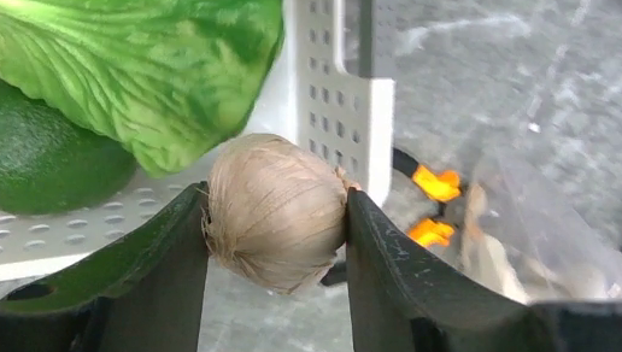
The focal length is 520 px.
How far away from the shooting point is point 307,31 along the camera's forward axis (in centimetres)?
27.0

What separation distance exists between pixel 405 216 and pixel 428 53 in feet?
0.35

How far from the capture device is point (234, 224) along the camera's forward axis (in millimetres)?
141

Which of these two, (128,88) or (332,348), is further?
(332,348)

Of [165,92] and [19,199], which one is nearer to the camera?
[165,92]

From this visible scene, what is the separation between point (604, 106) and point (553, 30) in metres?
0.08

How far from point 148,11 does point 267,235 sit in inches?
3.17

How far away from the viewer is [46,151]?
0.20 meters

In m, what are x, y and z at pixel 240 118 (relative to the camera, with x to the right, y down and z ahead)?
(-0.025, -0.020, 0.182)

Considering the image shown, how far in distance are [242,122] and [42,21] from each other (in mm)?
72

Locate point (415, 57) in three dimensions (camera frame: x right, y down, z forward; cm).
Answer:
(6.5, -7.4, 32.2)

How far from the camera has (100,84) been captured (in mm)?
171

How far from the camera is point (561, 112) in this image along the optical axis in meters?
0.38

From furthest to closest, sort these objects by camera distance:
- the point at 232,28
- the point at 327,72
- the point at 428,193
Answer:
the point at 428,193 > the point at 327,72 > the point at 232,28

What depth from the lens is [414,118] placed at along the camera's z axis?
1.092 ft

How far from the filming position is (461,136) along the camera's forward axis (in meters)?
0.35

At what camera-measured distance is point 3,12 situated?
156mm

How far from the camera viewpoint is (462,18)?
32.7 cm

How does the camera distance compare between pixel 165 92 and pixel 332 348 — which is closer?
pixel 165 92

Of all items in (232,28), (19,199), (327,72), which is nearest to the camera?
(232,28)

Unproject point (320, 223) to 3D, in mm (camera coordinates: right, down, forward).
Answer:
(2, 13, 144)

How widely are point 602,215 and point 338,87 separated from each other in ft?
0.95

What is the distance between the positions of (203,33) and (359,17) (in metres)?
0.08
